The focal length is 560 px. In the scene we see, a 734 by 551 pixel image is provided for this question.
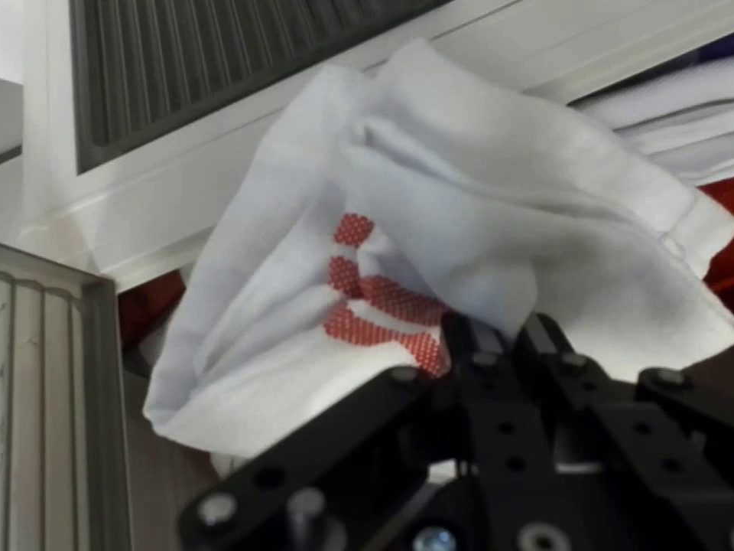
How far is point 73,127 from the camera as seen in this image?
0.293 m

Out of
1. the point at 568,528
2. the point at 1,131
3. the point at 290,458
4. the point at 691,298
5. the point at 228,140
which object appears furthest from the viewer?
the point at 1,131

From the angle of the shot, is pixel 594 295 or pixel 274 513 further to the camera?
pixel 594 295

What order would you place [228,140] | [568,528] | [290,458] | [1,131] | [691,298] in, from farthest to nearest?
1. [1,131]
2. [228,140]
3. [691,298]
4. [290,458]
5. [568,528]

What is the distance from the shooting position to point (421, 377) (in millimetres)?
119

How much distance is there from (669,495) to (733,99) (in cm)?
21.3

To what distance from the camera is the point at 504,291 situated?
0.512 ft

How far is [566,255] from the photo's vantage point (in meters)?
0.160

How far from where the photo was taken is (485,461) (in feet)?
0.290

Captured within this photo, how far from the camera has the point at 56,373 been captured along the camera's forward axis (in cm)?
23.2

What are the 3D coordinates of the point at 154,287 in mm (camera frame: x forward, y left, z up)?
(282, 104, -6)

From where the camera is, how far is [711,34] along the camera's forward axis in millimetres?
205

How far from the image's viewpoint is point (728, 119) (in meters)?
0.225

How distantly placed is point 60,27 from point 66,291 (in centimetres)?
18.2

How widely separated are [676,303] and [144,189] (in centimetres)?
22.0

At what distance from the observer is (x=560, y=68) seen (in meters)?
0.211

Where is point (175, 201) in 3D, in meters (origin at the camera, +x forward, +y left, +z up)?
(0.251, 0.084, 0.032)

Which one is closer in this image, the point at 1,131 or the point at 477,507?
the point at 477,507

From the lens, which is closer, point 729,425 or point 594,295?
point 729,425

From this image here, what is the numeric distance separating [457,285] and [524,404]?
0.061 metres

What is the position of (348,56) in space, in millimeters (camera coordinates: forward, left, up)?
(245, 8, 95)

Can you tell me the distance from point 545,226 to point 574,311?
0.028 m
